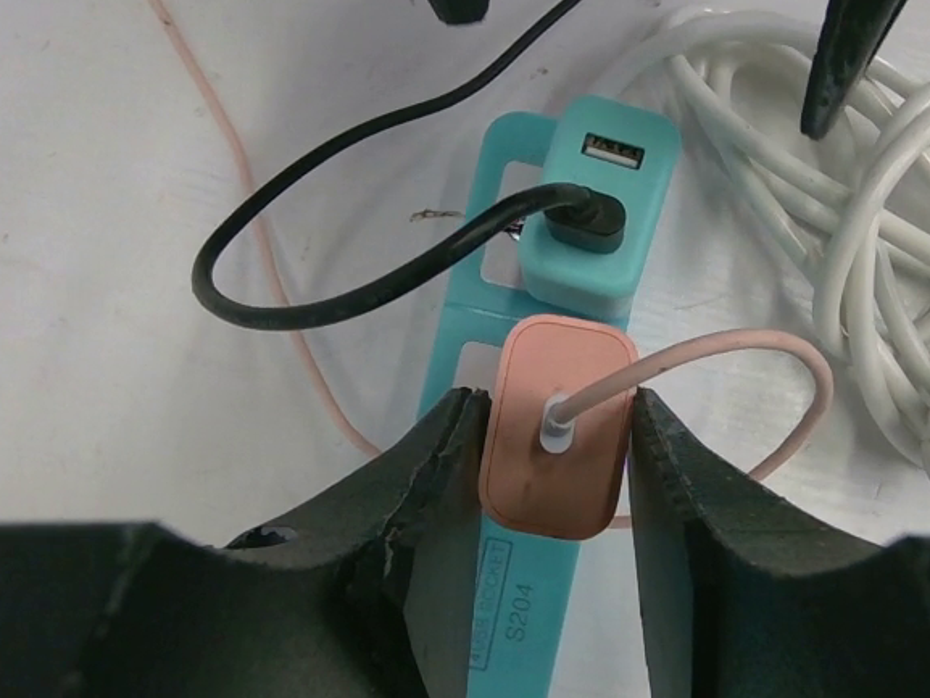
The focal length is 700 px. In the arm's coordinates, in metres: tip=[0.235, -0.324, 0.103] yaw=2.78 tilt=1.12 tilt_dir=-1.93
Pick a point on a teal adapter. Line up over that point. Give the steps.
Teal adapter: pixel (650, 179)
Going straight down, the gripper lands at: (553, 395)
Error right in the picture ≈ 0.020 m
Error up in the picture ≈ 0.044 m
Picture right, in the arm's axes = (cos(yaw), sin(yaw)) = (cos(2.78), sin(2.78)) = (-0.935, 0.354)
Picture up, in the arm's axes = (-sin(yaw), cos(yaw)) = (-0.354, -0.935)
Move = error right * picture right + error up * picture up = 0.020 * (-0.935, 0.354) + 0.044 * (-0.354, -0.935) = (-0.034, -0.034) m
New position = tip + move = (0.235, -0.324) + (-0.034, -0.034) = (0.201, -0.358) m
Length of the move = sqrt((-0.034)^2 + (-0.034)^2) = 0.048 m
Lined up already (within 0.02 m)? 0.048 >= 0.02, so no
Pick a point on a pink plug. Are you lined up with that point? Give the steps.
Pink plug: pixel (558, 429)
Going straight down, the gripper lands at: (553, 395)
Error right in the picture ≈ 0.001 m
Error up in the picture ≈ -0.008 m
Picture right, in the arm's axes = (cos(yaw), sin(yaw)) = (cos(2.78), sin(2.78)) = (-0.935, 0.354)
Picture up, in the arm's axes = (-sin(yaw), cos(yaw)) = (-0.354, -0.935)
Move = error right * picture right + error up * picture up = 0.001 * (-0.935, 0.354) + (-0.008) * (-0.354, -0.935) = (0.002, 0.008) m
New position = tip + move = (0.235, -0.324) + (0.002, 0.008) = (0.237, -0.316) m
Length of the move = sqrt(0.002^2 + 0.008^2) = 0.008 m
Lined up (within 0.02 m)? 0.008 < 0.02, so yes
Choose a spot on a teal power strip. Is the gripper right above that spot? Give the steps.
Teal power strip: pixel (456, 294)
Going straight down, the gripper lands at: (553, 395)
Error right in the picture ≈ -0.027 m
Error up in the picture ≈ 0.032 m
Picture right, in the arm's axes = (cos(yaw), sin(yaw)) = (cos(2.78), sin(2.78)) = (-0.935, 0.354)
Picture up, in the arm's axes = (-sin(yaw), cos(yaw)) = (-0.354, -0.935)
Move = error right * picture right + error up * picture up = -0.027 * (-0.935, 0.354) + 0.032 * (-0.354, -0.935) = (0.014, -0.039) m
New position = tip + move = (0.235, -0.324) + (0.014, -0.039) = (0.249, -0.363) m
Length of the move = sqrt(0.014^2 + (-0.039)^2) = 0.041 m
Lined up (within 0.02 m)? 0.041 >= 0.02, so no
